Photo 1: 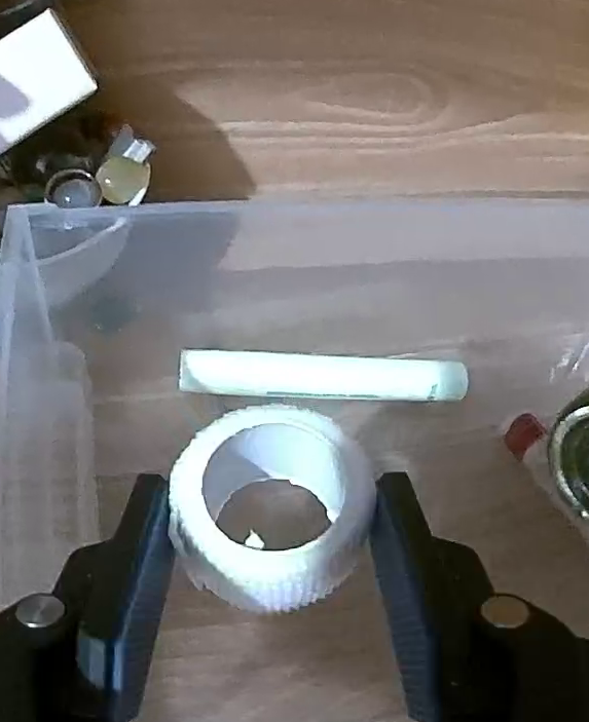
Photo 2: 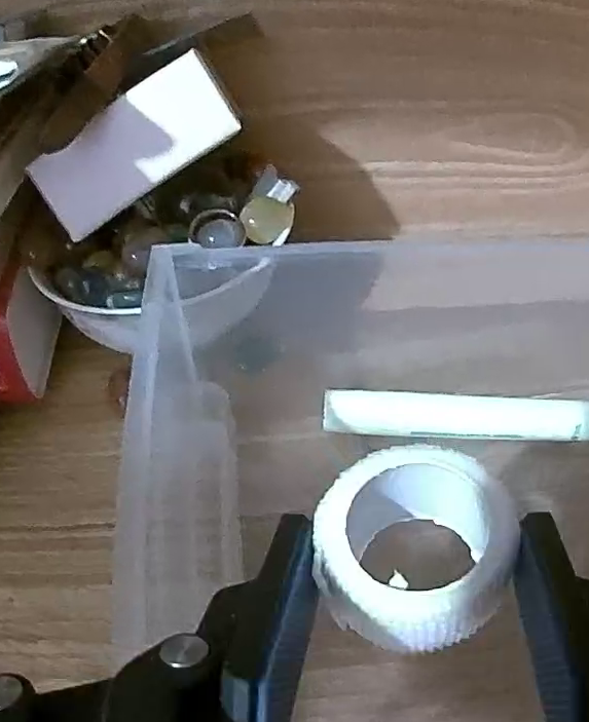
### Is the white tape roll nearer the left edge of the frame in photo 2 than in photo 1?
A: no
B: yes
A

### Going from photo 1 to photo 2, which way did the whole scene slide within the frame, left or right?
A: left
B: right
B

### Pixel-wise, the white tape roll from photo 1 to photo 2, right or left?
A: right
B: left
A

